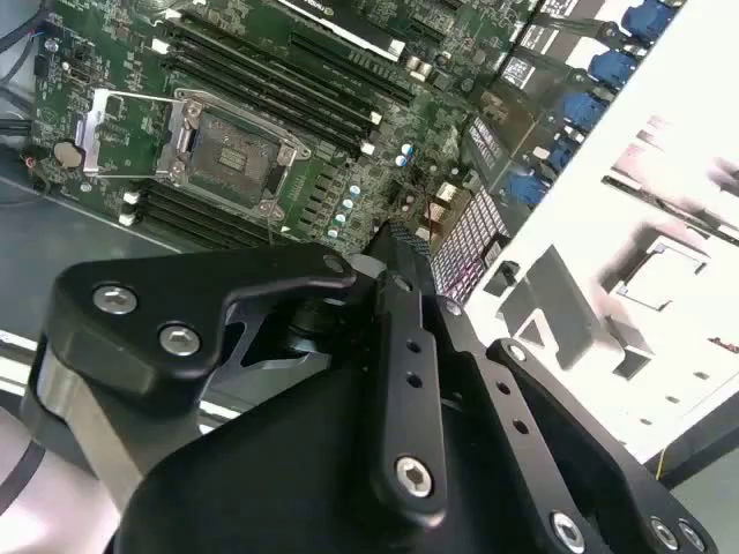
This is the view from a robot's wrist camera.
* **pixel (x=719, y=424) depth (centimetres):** 164
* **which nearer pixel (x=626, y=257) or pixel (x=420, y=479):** pixel (x=420, y=479)
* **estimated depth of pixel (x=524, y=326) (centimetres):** 38
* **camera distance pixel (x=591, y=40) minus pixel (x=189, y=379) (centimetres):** 13
